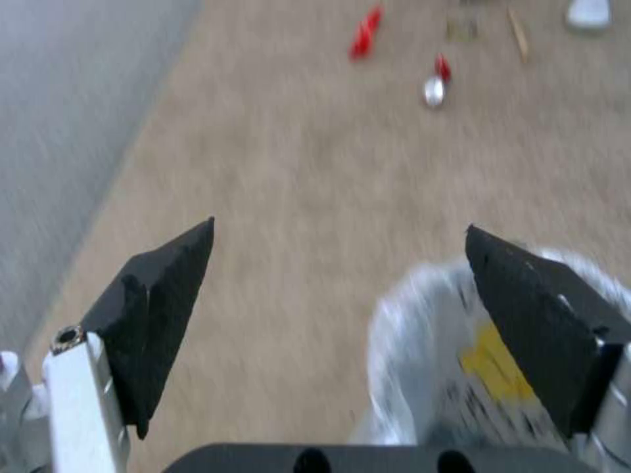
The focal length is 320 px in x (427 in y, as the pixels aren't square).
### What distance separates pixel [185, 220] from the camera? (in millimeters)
The depth is 691 mm.

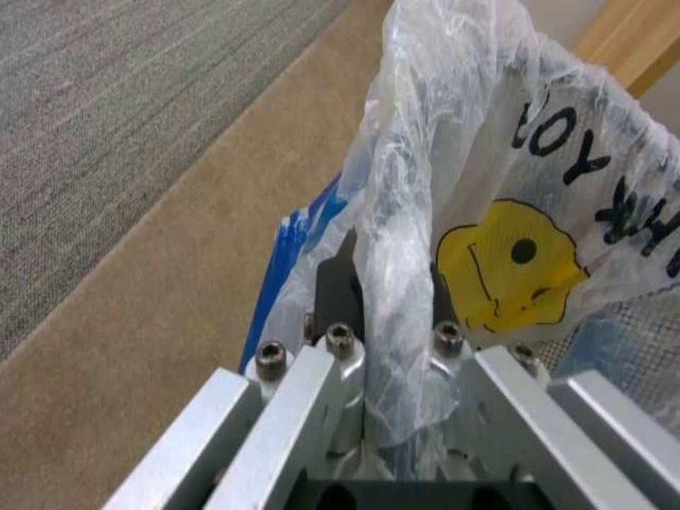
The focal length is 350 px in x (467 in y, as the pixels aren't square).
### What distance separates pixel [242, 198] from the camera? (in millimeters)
The depth is 617 mm.

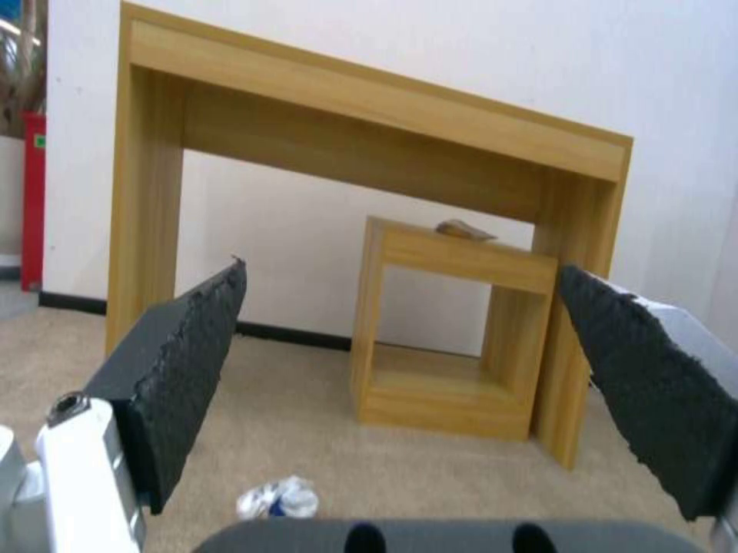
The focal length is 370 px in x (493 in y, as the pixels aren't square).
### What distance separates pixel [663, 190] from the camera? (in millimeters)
The depth is 1790 mm.

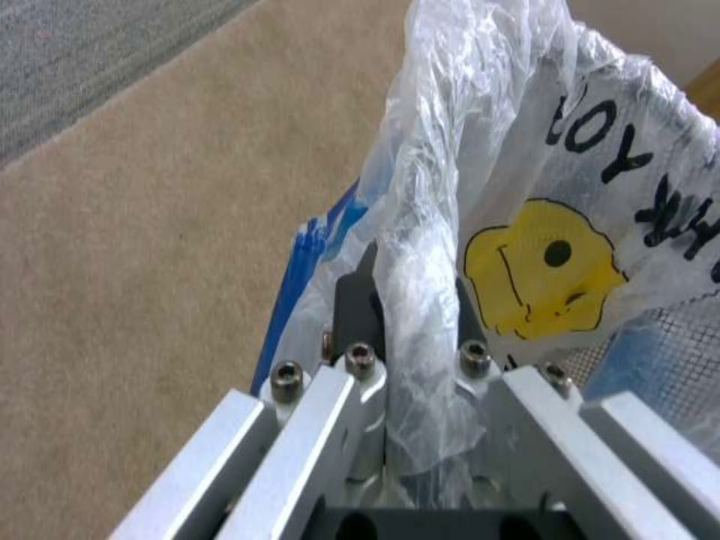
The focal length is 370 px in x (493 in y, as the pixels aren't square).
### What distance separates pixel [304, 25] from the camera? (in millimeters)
The depth is 852 mm.

